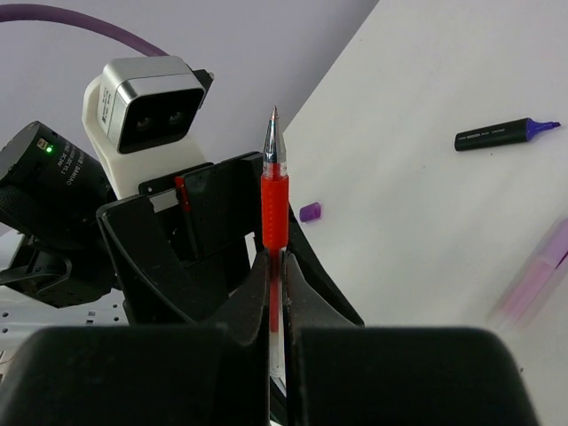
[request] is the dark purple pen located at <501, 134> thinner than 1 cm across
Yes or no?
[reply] No.
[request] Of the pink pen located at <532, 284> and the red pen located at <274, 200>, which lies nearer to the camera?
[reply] The red pen.
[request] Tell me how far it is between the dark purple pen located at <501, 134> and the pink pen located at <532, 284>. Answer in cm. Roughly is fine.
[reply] 16 cm.
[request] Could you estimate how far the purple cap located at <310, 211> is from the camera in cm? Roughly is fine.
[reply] 53 cm.
